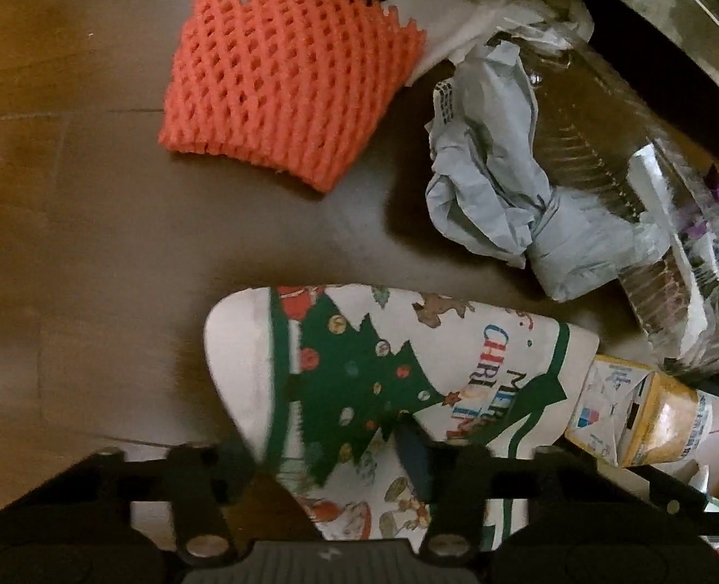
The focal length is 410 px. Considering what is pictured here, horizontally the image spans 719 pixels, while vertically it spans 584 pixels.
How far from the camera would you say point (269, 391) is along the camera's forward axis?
0.12m

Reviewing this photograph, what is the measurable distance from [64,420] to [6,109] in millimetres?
141

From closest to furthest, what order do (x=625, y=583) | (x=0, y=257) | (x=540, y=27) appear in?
(x=625, y=583) < (x=0, y=257) < (x=540, y=27)

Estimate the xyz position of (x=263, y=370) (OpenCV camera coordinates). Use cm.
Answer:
(-3.0, 2.4, 12.5)

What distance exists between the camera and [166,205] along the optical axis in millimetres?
139

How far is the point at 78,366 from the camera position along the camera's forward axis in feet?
0.43

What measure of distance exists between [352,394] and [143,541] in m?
0.09

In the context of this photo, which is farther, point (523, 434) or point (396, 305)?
point (523, 434)

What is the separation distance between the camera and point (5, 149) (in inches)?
4.70

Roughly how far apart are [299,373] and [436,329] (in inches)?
2.09

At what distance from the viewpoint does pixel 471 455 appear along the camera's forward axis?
3.82 inches

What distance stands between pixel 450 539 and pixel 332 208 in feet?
0.42

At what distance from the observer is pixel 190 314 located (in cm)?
14.3

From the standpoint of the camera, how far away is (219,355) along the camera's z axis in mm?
123

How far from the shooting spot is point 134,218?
0.14 metres

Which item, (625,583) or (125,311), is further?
(125,311)

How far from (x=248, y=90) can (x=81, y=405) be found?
0.14 metres

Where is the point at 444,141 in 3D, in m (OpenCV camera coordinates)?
(0.034, -0.060, 0.153)

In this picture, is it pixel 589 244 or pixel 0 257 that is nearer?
pixel 0 257

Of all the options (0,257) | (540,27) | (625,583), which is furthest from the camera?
(540,27)

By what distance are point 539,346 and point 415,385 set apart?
6.1 centimetres

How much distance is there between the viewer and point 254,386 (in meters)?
0.12

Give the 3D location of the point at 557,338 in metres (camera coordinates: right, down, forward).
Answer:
(0.088, 0.019, 0.166)
